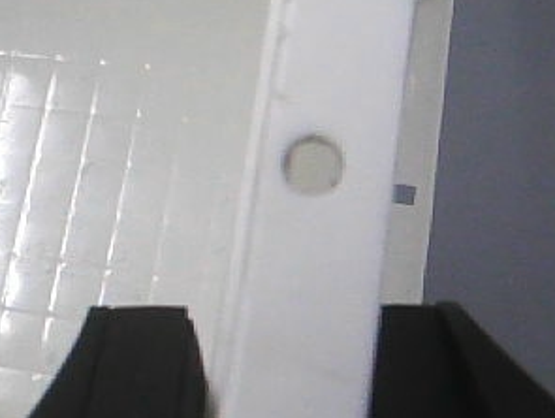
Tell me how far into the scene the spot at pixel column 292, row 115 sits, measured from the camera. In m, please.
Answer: roughly 0.089 m
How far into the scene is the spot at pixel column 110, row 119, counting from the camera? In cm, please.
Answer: roughly 34.2 cm
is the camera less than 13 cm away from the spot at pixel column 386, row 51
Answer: yes
